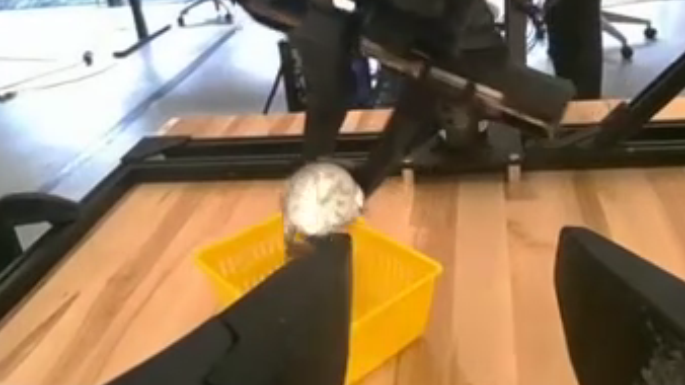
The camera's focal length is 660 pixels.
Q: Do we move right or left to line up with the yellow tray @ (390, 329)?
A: left
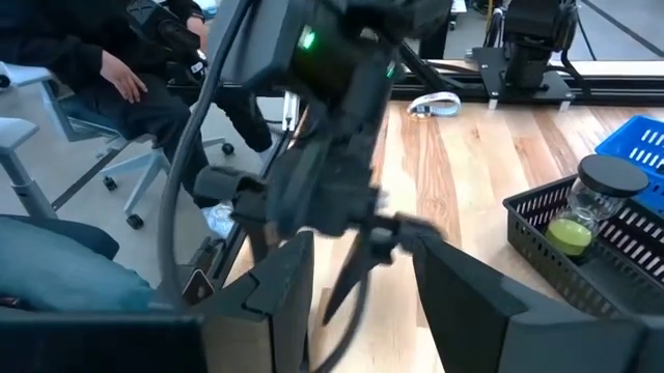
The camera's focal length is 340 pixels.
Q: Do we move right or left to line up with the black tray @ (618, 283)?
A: right
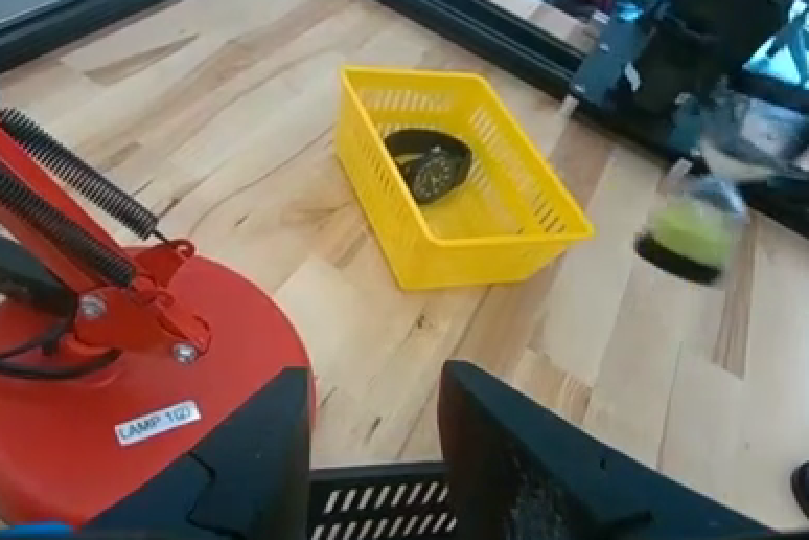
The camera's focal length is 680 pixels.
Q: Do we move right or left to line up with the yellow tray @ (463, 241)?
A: right
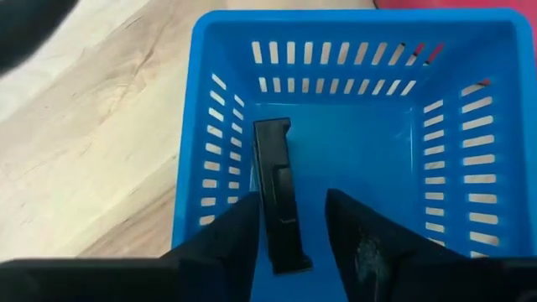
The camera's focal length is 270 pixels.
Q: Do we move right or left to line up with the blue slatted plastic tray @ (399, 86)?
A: right
